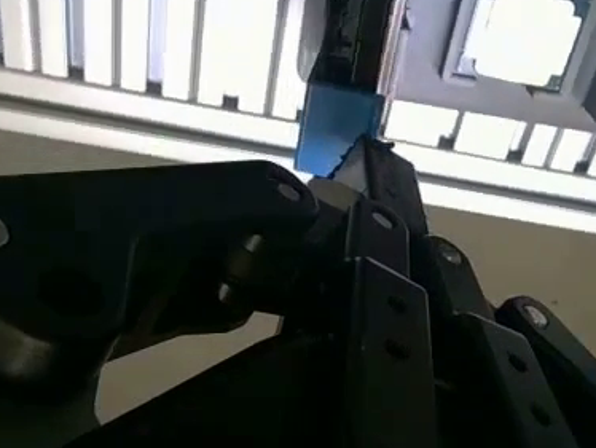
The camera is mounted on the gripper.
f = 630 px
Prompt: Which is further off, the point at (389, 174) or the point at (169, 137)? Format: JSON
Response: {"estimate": "point at (169, 137)"}

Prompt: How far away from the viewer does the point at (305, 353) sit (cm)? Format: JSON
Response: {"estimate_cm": 8.4}

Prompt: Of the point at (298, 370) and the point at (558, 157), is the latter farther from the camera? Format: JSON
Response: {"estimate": true}

